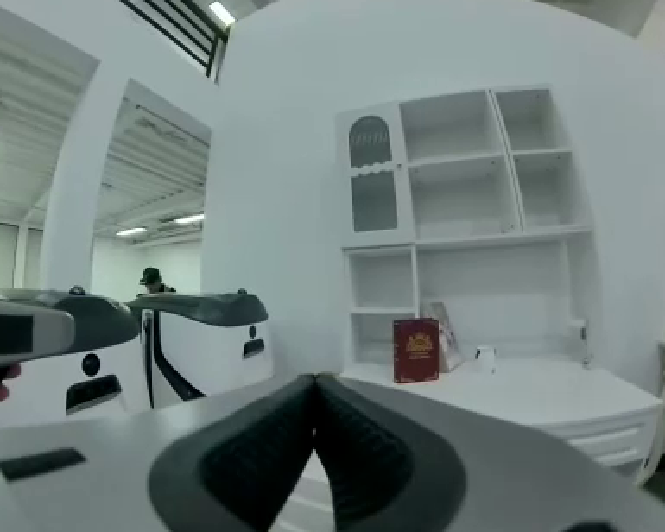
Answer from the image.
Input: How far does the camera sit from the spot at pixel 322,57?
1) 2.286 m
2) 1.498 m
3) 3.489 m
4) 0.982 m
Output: 2) 1.498 m
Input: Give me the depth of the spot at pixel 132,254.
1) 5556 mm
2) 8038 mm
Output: 1) 5556 mm
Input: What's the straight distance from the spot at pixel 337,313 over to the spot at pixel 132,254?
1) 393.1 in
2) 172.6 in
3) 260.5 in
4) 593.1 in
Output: 3) 260.5 in
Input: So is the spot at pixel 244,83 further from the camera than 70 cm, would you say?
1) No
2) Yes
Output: 2) Yes
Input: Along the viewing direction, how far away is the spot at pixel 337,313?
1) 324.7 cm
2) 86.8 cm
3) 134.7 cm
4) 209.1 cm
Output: 3) 134.7 cm
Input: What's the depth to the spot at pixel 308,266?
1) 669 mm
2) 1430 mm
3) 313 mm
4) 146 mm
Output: 2) 1430 mm
